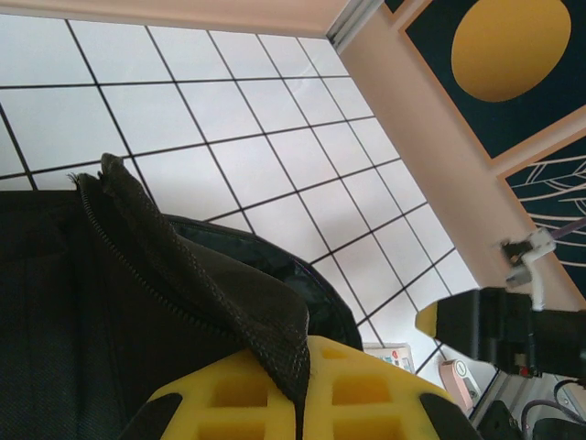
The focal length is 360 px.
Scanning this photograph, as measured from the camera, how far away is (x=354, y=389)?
0.07 metres

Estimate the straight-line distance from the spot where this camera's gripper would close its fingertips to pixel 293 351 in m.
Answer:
0.02

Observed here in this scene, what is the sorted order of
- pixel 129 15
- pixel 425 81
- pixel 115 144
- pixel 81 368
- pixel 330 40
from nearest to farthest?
1. pixel 81 368
2. pixel 115 144
3. pixel 129 15
4. pixel 425 81
5. pixel 330 40

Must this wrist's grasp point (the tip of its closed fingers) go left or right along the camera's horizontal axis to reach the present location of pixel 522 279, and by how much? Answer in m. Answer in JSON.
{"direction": "right", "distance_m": 0.221}

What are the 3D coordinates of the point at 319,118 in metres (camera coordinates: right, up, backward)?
(0.048, 0.179, -0.627)

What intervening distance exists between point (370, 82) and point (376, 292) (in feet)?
1.63

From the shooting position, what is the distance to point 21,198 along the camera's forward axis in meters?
0.32

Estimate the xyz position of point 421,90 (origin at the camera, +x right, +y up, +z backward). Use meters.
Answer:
(0.263, 0.266, -0.728)

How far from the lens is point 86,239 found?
317mm

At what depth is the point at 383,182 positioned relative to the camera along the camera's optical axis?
647 millimetres

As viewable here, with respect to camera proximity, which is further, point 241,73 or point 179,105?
point 241,73

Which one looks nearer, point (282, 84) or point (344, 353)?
point (344, 353)

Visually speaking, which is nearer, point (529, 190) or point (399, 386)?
point (399, 386)

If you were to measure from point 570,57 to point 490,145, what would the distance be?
0.561ft

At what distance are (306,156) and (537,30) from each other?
422 mm

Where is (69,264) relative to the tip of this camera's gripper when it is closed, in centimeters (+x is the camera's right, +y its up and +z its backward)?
(-19.1, -0.2, -21.2)

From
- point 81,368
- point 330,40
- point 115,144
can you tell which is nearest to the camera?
point 81,368

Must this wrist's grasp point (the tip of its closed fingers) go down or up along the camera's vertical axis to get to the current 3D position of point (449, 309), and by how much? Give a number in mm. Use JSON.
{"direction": "down", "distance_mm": 44}

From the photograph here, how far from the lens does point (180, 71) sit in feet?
1.65

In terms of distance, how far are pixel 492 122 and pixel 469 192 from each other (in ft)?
0.45

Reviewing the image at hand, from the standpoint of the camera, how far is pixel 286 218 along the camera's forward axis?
492mm

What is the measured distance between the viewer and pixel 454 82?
682mm

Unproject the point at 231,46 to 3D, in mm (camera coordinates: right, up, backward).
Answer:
(-97, 284, -584)

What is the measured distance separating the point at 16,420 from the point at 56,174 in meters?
0.22

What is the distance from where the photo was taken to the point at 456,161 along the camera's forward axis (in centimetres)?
71.8

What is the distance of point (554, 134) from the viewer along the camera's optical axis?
1.953ft

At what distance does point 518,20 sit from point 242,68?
18.02 inches
